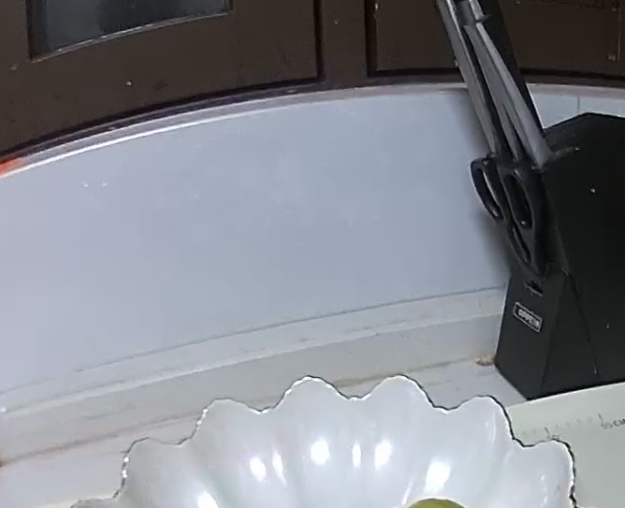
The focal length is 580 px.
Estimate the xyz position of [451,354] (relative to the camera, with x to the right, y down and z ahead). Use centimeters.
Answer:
(12.9, 9.2, 51.8)

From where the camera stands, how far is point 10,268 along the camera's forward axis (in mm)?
459

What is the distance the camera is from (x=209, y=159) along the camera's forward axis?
462 mm

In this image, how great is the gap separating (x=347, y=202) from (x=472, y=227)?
116mm

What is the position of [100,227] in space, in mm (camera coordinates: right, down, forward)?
(-177, -31, 463)

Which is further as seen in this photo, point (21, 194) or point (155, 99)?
point (155, 99)

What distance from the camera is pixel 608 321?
408 mm

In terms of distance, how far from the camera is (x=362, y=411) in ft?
1.195

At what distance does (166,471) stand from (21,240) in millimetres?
247

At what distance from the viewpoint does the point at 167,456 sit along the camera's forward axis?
13.65 inches

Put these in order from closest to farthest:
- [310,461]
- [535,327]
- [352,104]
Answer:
[310,461], [535,327], [352,104]

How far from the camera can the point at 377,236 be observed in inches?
19.55

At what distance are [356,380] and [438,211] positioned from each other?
167 millimetres

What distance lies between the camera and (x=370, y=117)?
1.534 ft

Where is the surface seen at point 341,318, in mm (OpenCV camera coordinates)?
(26, 58, 513)

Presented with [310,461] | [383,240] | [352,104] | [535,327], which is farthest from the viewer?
[383,240]

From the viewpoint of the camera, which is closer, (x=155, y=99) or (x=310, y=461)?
(x=310, y=461)

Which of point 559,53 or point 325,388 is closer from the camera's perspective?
point 325,388

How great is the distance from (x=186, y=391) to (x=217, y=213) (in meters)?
0.155

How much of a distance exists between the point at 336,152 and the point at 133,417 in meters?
0.287

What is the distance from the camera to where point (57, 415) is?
0.483 metres

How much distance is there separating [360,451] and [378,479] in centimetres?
2.2

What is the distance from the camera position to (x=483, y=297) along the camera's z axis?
0.523 meters
